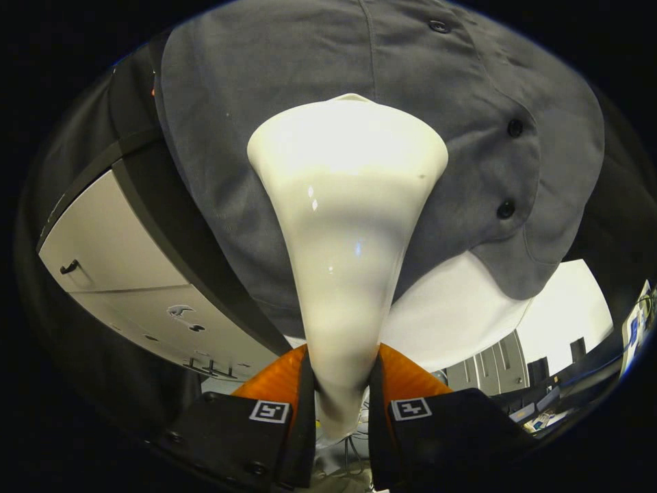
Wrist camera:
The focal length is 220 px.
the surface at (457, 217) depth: 14.4 cm
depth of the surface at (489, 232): 15.0 cm
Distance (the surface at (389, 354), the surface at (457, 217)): 12.0 cm
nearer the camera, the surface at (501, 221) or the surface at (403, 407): The surface at (403, 407)
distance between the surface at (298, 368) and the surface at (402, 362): 5.8 cm
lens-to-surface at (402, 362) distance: 10.0 cm
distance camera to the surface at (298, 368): 10.2 cm
